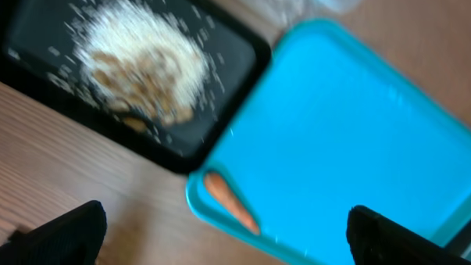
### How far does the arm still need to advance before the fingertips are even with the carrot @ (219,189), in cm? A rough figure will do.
20 centimetres

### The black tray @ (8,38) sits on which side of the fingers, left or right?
left

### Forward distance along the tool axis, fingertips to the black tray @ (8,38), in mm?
221 millimetres

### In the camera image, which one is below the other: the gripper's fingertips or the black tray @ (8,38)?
the gripper's fingertips

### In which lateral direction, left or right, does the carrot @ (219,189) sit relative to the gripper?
left

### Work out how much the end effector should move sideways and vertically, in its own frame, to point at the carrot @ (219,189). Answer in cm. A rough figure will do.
left: 1 centimetre and down: 16 centimetres

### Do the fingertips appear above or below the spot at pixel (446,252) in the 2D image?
above

